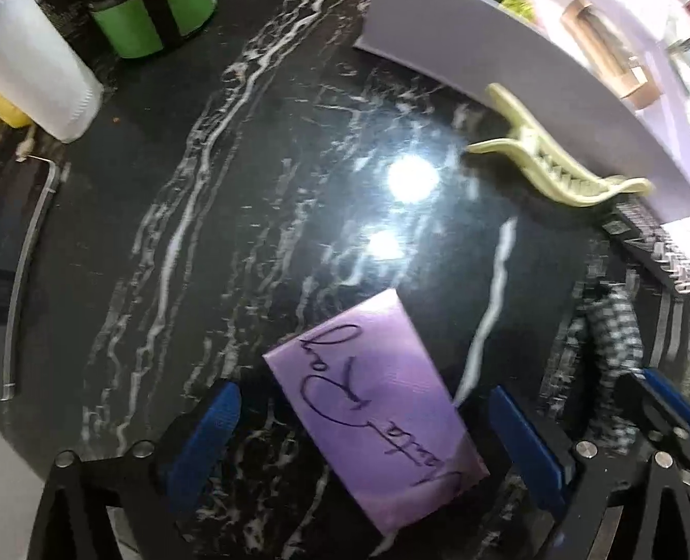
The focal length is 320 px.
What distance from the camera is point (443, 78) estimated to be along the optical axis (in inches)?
5.23

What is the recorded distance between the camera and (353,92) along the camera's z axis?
0.132 metres

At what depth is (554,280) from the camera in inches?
5.11

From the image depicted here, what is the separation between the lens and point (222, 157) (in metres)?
0.123

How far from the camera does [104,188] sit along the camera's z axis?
0.117 metres

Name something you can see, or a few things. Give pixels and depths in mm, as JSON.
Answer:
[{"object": "black marble table", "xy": [260, 201], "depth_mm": 123}, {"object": "purple box", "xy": [373, 408], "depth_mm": 102}, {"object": "checked scrunchie", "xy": [614, 334], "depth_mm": 110}, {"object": "glossy black marble bench", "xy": [240, 231], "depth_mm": 121}]

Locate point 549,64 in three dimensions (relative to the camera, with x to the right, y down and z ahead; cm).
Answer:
(8.6, -9.5, 9.2)

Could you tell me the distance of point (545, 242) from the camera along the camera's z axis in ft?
0.432

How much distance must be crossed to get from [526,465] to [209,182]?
0.513 feet

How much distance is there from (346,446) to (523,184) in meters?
0.141

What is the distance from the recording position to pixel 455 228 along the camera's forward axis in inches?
5.04

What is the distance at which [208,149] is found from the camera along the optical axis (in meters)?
0.123

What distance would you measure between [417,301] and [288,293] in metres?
0.051

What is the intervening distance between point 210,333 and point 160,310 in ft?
0.082

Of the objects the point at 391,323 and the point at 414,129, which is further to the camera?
the point at 414,129

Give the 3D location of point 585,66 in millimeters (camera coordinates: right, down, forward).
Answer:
(100, -93, 81)
